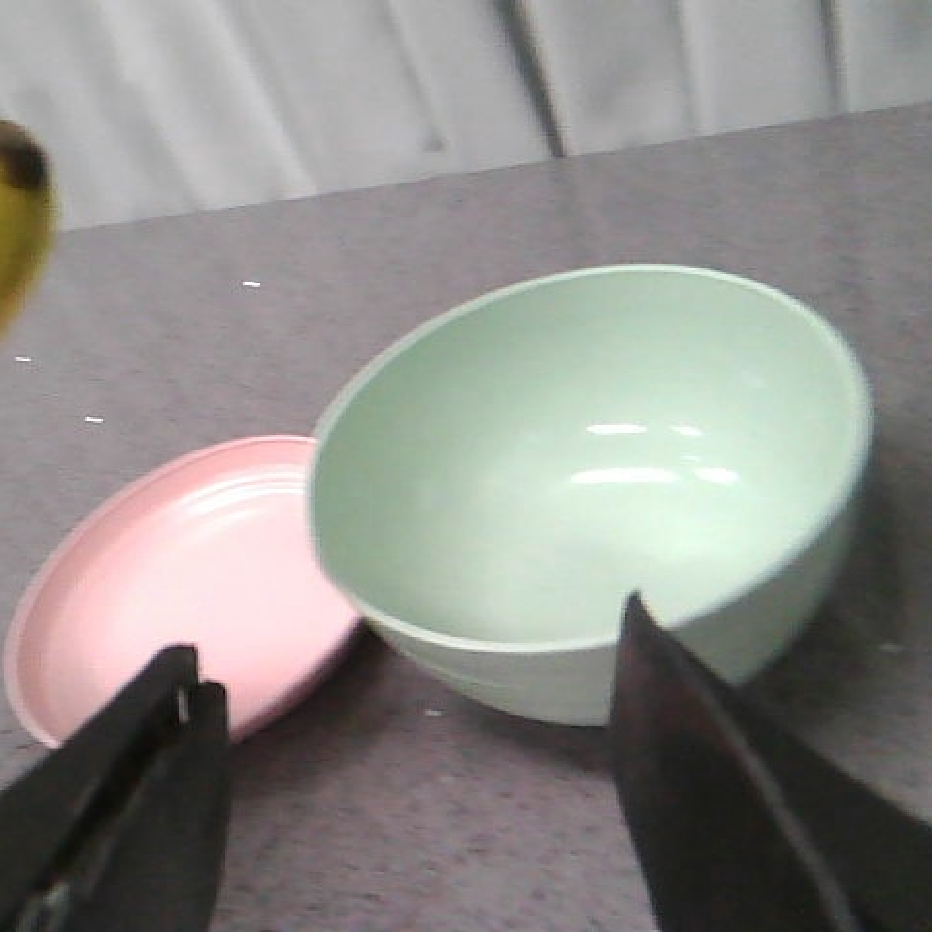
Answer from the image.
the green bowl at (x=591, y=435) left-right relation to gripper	right
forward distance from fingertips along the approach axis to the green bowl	30.7 centimetres
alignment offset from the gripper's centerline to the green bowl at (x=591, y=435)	right: 8.3 centimetres and down: 7.7 centimetres
